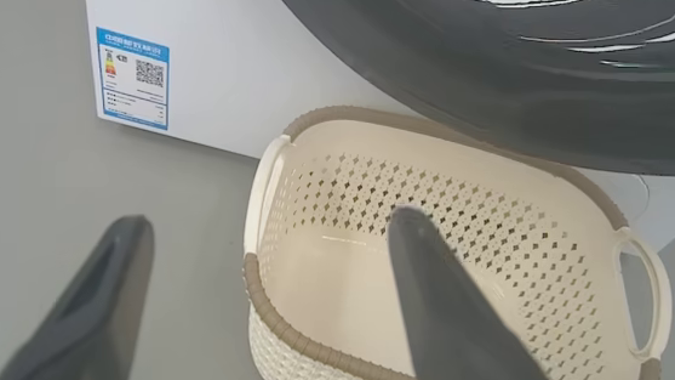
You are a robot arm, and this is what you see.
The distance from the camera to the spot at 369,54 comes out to 402 millimetres.
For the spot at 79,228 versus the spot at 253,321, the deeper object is the spot at 79,228.
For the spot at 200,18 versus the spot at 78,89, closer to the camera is the spot at 200,18.
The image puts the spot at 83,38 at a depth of 636 millimetres.
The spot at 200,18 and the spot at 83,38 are 260 millimetres apart.
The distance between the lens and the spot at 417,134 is 494 millimetres.
